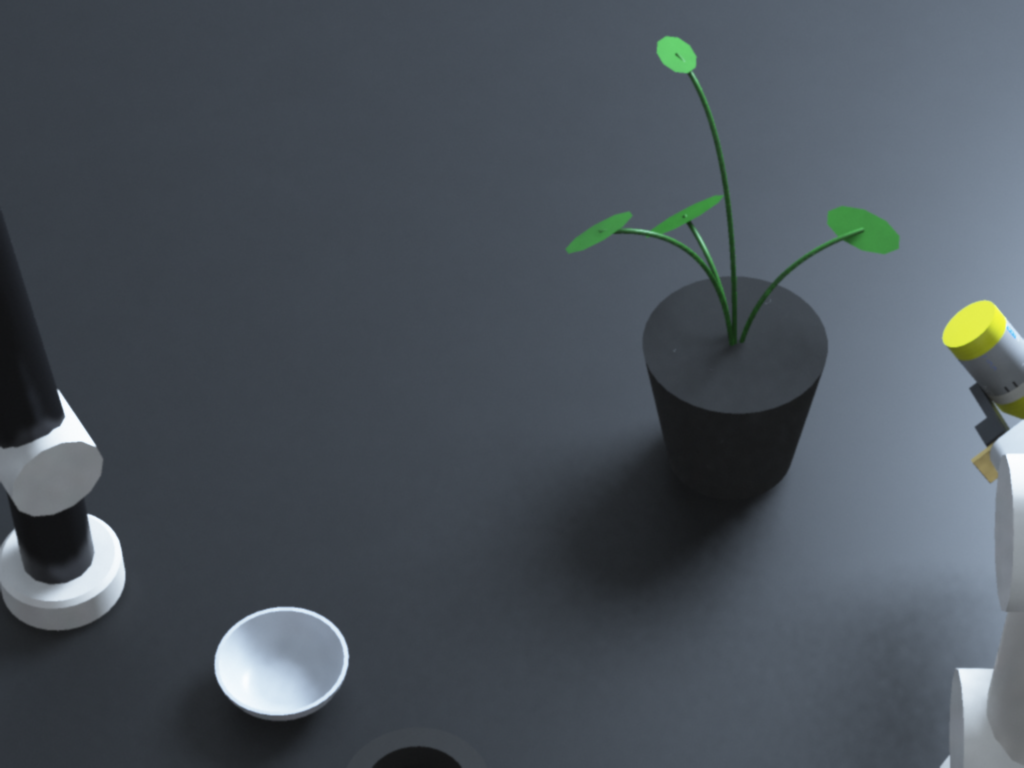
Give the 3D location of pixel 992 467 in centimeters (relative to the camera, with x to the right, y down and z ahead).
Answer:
(34.6, 6.0, 226.3)

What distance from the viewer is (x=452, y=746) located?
90.10 inches

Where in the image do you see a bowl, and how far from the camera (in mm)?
(281, 663), 2366 mm

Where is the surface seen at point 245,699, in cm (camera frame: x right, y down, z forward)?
(-19.8, 23.5, 233.9)

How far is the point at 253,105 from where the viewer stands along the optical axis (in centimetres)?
277.7

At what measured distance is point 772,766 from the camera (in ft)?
7.546

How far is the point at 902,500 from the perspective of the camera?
8.082ft

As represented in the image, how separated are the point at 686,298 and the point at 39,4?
0.767 metres

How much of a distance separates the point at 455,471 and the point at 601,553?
5.59 inches

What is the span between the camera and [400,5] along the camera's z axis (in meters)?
2.860

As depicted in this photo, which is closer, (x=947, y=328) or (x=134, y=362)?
(x=947, y=328)

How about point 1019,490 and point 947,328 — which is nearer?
point 1019,490

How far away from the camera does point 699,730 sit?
232.3 centimetres

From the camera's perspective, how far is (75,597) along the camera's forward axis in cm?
237.3

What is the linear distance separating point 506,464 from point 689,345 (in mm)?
192

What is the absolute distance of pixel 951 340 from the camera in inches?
90.98

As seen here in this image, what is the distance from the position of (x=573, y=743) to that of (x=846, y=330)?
1.535 ft

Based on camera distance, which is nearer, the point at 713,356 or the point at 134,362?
the point at 713,356
